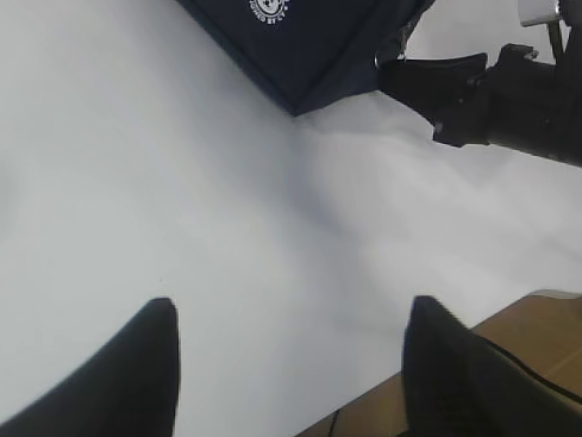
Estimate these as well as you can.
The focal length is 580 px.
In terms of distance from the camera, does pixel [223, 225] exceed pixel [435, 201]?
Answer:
no
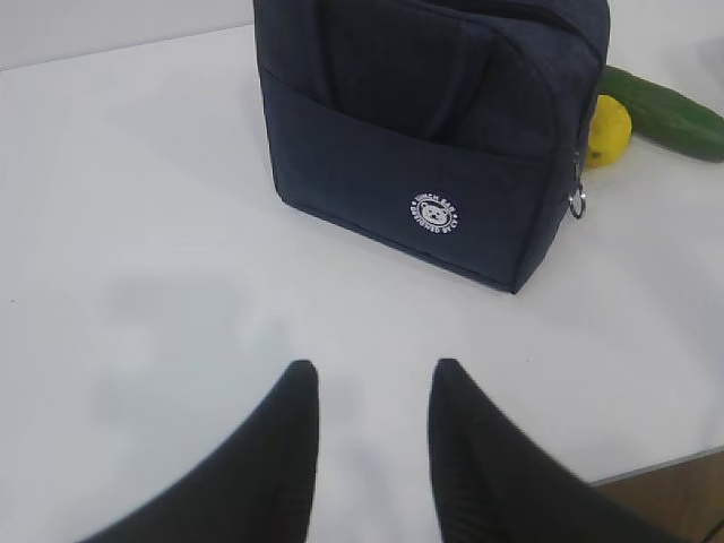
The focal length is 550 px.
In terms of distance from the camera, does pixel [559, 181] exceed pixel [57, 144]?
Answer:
no
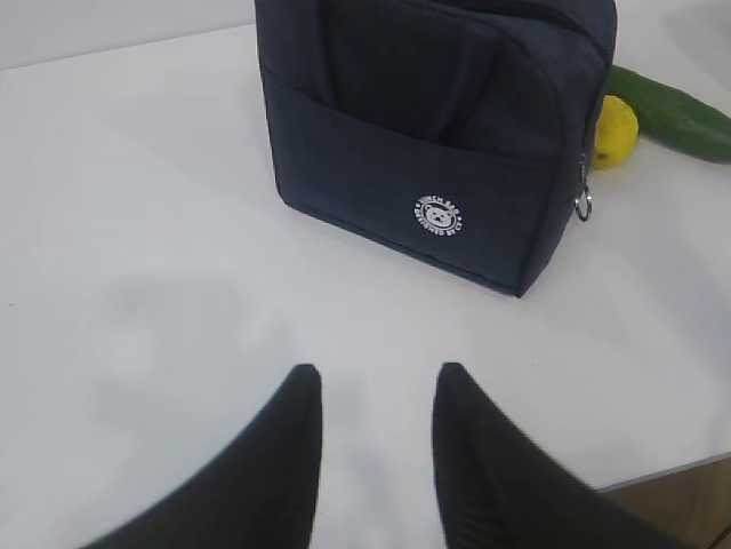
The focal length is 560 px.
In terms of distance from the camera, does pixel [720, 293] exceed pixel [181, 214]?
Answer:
no
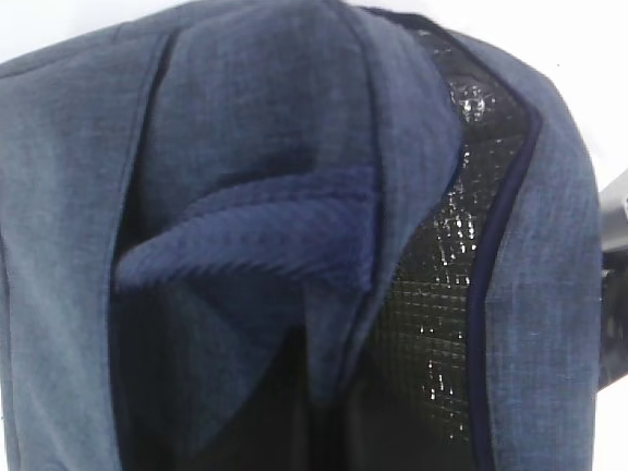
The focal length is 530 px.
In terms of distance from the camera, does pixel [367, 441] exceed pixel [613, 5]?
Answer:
no
